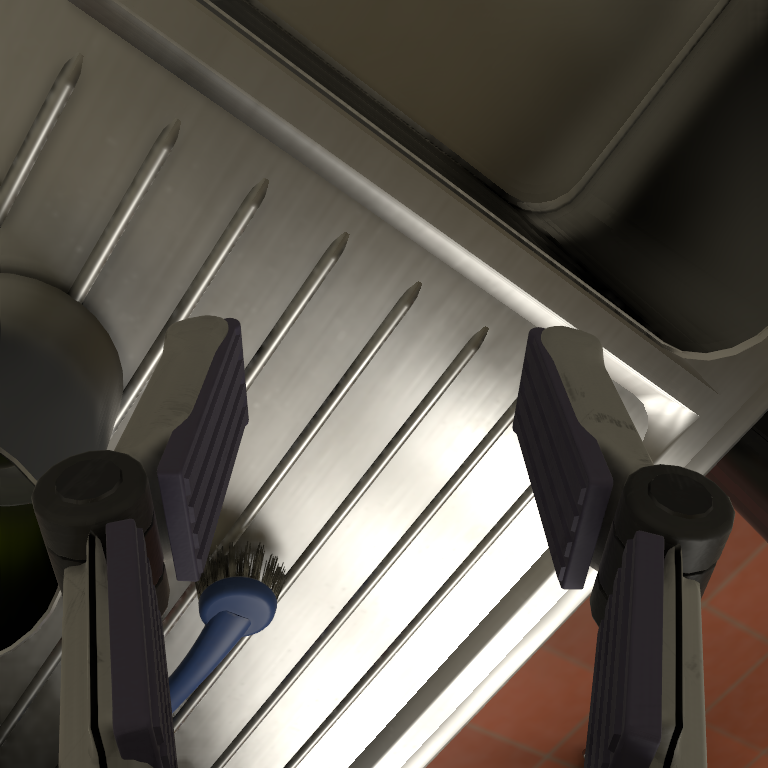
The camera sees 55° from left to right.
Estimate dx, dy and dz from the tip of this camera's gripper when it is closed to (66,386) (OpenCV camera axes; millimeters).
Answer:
(-124, -4, 149)

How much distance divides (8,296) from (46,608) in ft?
0.440

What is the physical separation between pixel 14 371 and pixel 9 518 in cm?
10.7

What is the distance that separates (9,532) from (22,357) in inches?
3.90

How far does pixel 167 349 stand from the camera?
12.9cm

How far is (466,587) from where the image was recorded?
1.514 ft

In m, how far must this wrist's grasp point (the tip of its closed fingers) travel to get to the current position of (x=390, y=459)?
0.276

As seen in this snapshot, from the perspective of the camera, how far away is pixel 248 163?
1.089ft

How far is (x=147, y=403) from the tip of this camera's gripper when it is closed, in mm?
43

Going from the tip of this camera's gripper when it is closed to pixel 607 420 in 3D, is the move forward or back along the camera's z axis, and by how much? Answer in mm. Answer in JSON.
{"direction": "back", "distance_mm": 21}

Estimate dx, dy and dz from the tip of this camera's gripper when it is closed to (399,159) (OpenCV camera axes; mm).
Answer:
(7, -108, 198)

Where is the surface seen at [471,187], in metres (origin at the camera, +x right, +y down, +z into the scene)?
(0.052, -0.117, 0.436)

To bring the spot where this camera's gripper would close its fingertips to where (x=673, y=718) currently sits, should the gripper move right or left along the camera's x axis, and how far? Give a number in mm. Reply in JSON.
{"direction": "right", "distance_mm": 30}

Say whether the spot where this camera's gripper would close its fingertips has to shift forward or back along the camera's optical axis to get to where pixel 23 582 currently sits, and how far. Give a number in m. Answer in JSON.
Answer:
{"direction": "forward", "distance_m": 0.156}

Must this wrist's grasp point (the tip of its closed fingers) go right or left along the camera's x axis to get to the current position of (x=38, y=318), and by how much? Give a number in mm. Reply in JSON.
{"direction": "left", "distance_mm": 144}

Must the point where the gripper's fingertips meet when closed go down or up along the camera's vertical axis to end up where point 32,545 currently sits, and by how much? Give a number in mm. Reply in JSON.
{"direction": "down", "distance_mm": 65}

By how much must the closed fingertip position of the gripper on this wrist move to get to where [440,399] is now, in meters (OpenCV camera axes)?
(0.031, 0.004, 0.263)

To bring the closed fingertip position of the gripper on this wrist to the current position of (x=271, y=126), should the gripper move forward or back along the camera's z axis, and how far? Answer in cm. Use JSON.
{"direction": "forward", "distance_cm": 18.6}

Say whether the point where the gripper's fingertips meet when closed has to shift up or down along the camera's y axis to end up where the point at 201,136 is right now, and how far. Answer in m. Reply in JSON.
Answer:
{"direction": "up", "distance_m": 0.115}

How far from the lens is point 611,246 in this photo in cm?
55.6
